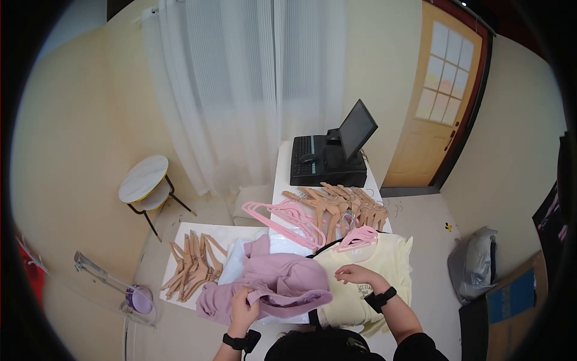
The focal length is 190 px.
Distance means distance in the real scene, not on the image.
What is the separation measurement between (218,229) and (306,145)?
707mm

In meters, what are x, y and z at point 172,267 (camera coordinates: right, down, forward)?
(-0.604, 0.451, 0.716)

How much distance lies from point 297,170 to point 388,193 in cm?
136.2

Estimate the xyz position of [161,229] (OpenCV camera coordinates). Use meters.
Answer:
(-1.319, 0.517, 1.482)

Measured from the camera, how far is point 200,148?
126.7 cm

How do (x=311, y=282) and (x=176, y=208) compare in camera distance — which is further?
(x=176, y=208)

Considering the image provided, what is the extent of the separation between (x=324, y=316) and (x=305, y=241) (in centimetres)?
32.6

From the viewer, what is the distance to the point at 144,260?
1.286 meters

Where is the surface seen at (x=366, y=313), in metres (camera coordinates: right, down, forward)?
(0.283, 0.507, 0.509)

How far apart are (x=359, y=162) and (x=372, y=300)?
70.4cm

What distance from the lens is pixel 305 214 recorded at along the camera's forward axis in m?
0.823

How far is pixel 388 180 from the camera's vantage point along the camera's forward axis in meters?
1.701

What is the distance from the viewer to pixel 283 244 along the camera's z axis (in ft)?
2.464

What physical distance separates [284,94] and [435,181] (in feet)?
6.433

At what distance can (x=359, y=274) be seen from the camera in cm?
43.6

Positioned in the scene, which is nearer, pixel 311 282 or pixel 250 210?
pixel 311 282

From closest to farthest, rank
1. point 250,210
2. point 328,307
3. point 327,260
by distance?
point 328,307 < point 327,260 < point 250,210

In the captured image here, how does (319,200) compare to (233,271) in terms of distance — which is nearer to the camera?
(233,271)

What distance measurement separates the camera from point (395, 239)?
27.00 inches

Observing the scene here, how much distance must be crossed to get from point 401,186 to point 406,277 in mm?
1434

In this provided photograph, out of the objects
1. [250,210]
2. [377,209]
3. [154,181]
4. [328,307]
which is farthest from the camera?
[154,181]

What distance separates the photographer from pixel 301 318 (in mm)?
539

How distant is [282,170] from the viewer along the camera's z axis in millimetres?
1083
